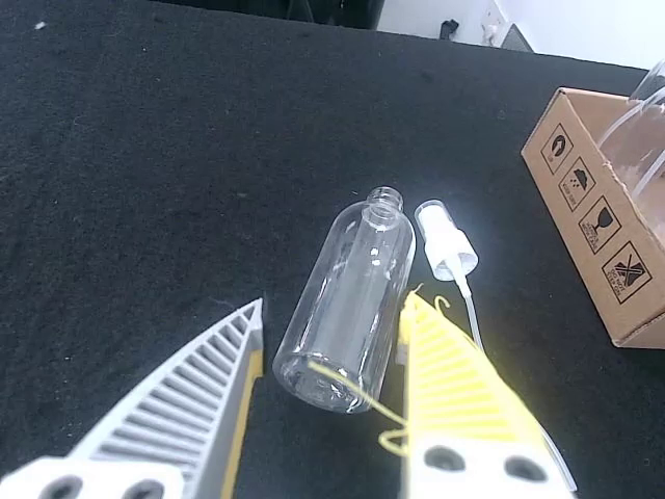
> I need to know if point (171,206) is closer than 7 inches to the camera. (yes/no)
No.
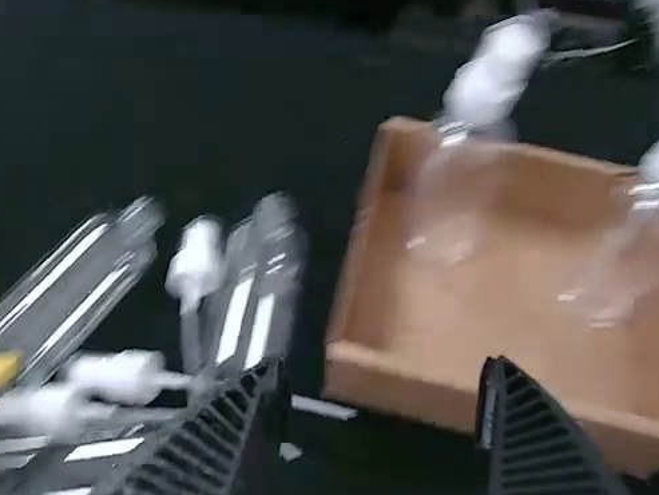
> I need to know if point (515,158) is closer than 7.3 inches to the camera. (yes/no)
No.
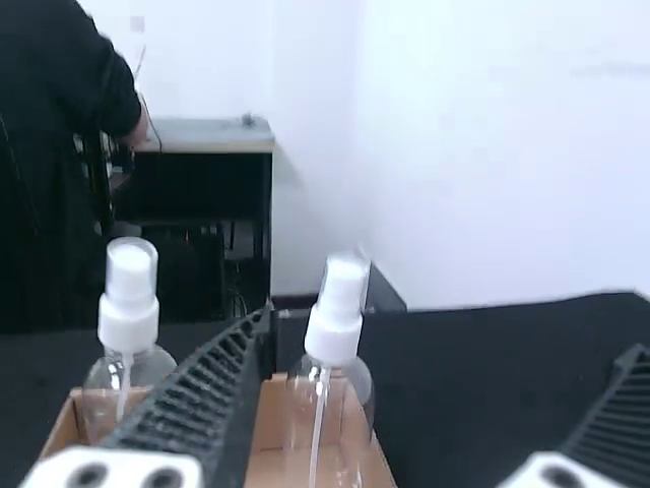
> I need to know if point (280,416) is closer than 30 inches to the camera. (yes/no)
Yes.
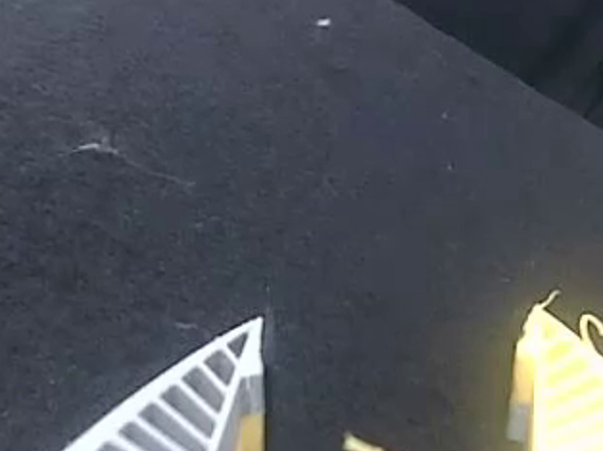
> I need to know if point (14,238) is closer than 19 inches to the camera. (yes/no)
Yes.
